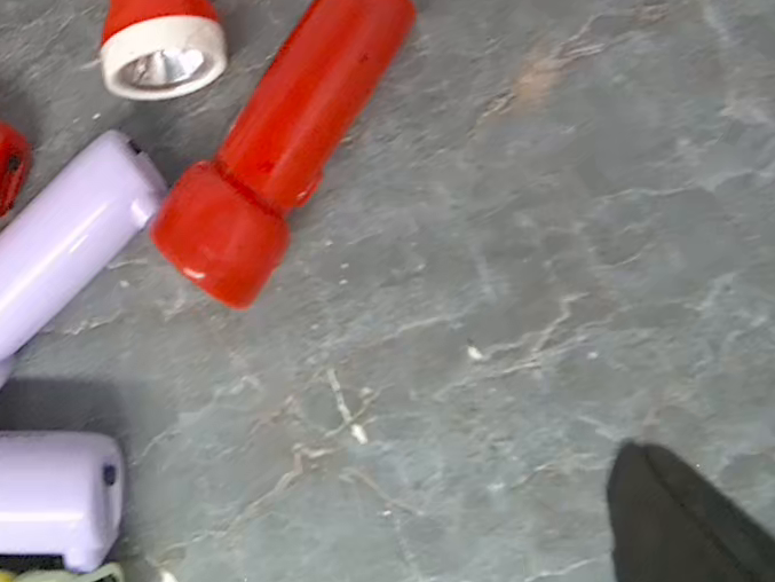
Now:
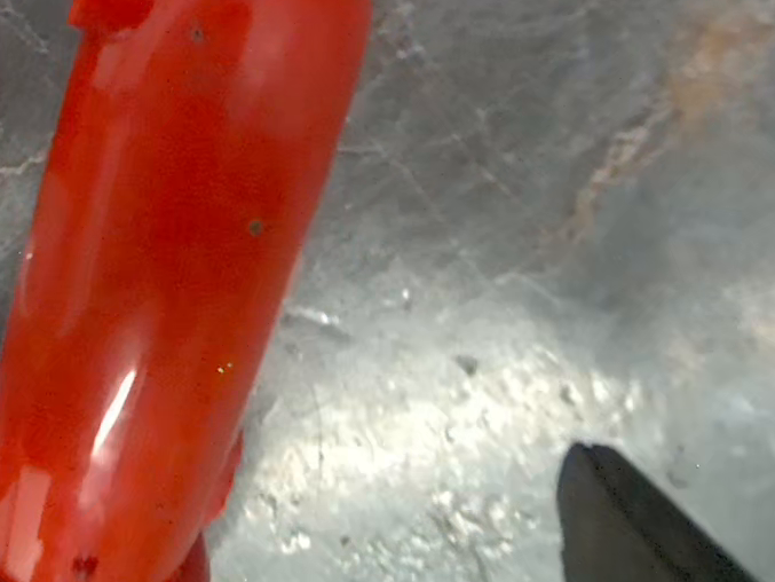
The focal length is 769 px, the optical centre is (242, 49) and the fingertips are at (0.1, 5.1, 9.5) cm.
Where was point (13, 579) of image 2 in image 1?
[234, 172]
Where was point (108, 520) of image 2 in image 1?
[279, 151]
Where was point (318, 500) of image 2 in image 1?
[334, 248]
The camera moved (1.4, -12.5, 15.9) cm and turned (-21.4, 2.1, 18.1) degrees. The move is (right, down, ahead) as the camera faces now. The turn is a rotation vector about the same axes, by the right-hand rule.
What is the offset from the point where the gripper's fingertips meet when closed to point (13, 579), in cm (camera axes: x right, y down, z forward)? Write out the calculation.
Same point in image 1: (234, 172)
Lens distortion: small
With the camera's turn undone = (234, 172) rotated by (21.4, -2.1, -18.1) degrees = (199, -113)
Parallax in y = -113 − 579 = -692 px
Pixels from centre = -113 − 49 = -162 px
Depth = (focal length × move down − pixels from centre × move ahead) / parallax = (769 × (-12.5) − (-162) × 15.9) / (-692) = (-9612.5 − (-2575.8)) / (-692) = -7036.7 / (-692) = 10.2 cm
Right of the camera ≈ -3.0 cm
Down from the camera ≈ 6.6 cm
From the fingertips = (right, down, depth) − fingertips = (-3.0, 6.6, 10.2) − (0.1, 5.1, 9.5) = (-3.1, 1.5, 0.7) cm
Would the fingertips close on that exact spot? maybe
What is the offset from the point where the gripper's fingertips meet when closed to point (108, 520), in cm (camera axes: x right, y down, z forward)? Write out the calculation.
Same point in image 1: (279, 151)
Lens distortion: small
With the camera's turn undone = (279, 151) rotated by (21.4, -2.1, -18.1) degrees = (236, -148)
Parallax in y = -148 − 520 = -668 px
Pixels from centre = -148 − 49 = -197 px
Depth = (focal length × move down − pixels from centre × move ahead) / parallax = (769 × (-12.5) − (-197) × 15.9) / (-668) = (-9612.5 − (-3132.3)) / (-668) = -6480.2 / (-668) = 9.7 cm
Right of the camera ≈ -1.7 cm
Down from the camera ≈ 5.6 cm
From the fingertips = (right, down, depth) − fingertips = (-1.7, 5.6, 9.7) − (0.1, 5.1, 9.5) = (-1.8, 0.5, 0.2) cm
Would the fingertips close on that exact spot? yes
